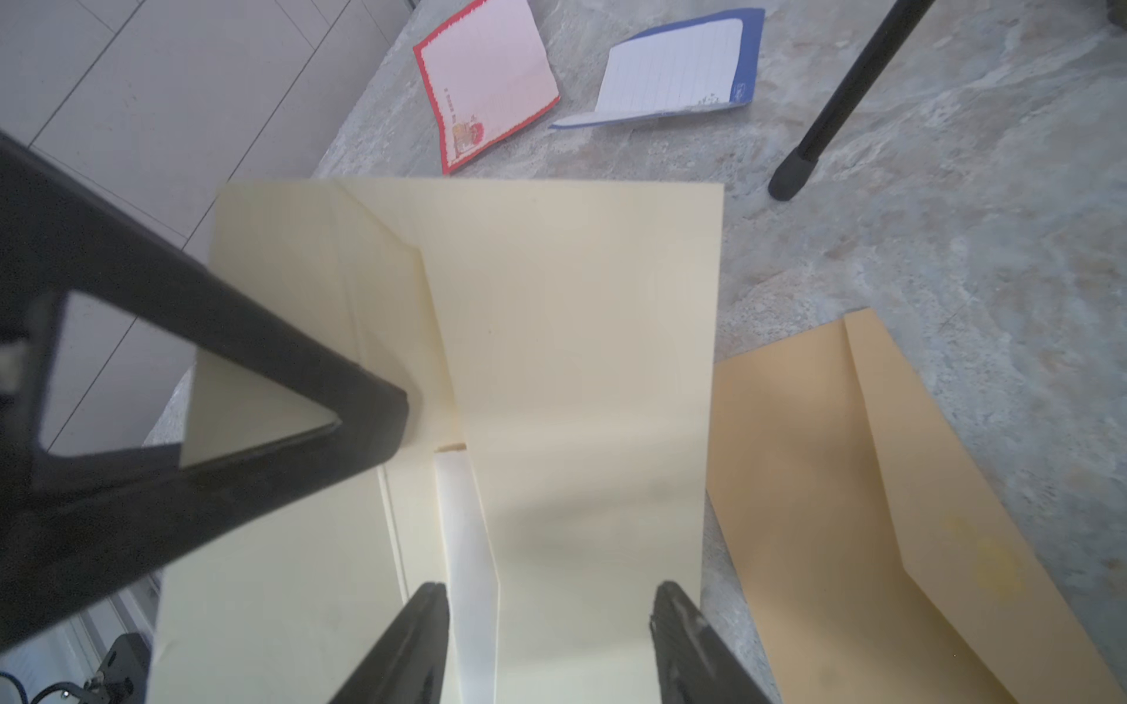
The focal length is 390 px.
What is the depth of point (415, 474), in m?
0.10
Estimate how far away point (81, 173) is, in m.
0.38
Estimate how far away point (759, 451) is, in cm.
21.0
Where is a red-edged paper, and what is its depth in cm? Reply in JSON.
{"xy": [483, 57], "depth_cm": 42.0}
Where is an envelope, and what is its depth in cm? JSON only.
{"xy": [906, 602], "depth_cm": 16.9}
